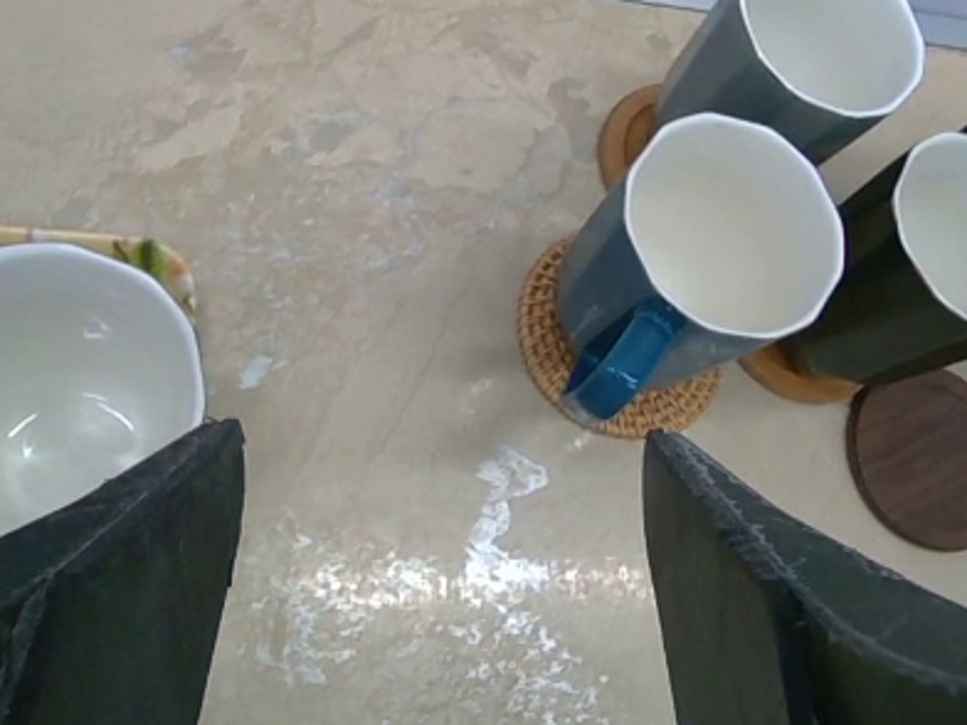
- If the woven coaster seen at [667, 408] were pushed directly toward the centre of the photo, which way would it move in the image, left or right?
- left
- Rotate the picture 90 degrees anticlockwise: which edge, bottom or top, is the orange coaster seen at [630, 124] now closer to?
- top
